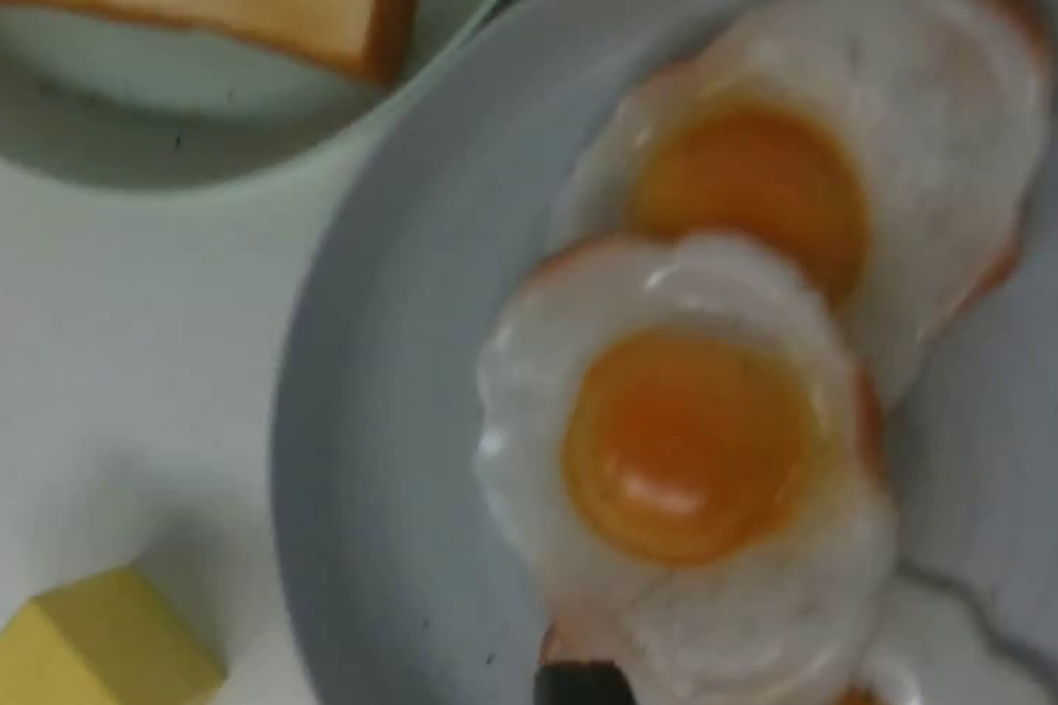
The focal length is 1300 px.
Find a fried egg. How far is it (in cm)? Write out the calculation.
Position in the image: (681, 453)
Edges: (531, 572), (869, 381)
Apparent span = √((869 − 531)² + (572 − 381)²) = 388 px
Real span ≈ 6.8 cm
Distance = focal length × real span ÷ apparent span = 1300 × 6.8 ÷ 388 = 22.8 cm
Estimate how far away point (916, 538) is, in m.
0.23
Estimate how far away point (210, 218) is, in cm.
27.8
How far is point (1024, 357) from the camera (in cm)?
21.6
